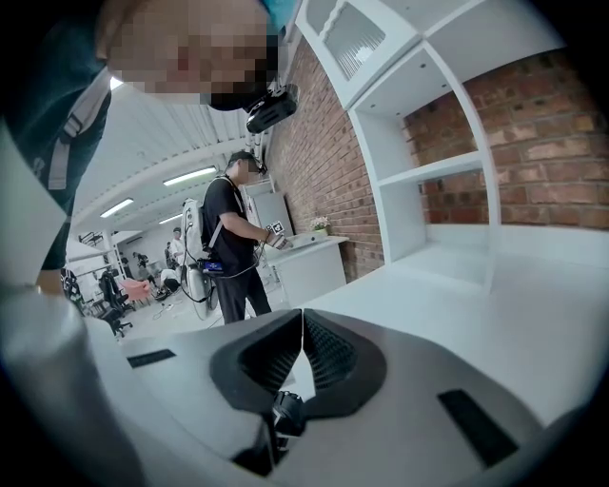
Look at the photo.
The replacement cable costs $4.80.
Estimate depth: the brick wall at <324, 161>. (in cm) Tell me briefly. 105.2 cm, roughly.
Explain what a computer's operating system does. It manages the computer's hardware and lets other programs run on it.
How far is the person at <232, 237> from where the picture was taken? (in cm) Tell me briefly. Roughly 73.6 cm.
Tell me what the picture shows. A fisheye view past a gripper shows a person in dark clothes and a cap standing at a white counter, with another person close to the camera and others in the background.
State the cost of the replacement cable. $4.80
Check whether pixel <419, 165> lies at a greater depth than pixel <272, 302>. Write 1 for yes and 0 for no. 0
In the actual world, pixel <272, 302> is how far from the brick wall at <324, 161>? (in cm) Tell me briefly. 171.3 cm
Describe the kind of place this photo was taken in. It is a bright indoor workspace with white furniture and strip lights on the ceiling.
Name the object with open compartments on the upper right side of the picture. It is a white shelving unit.
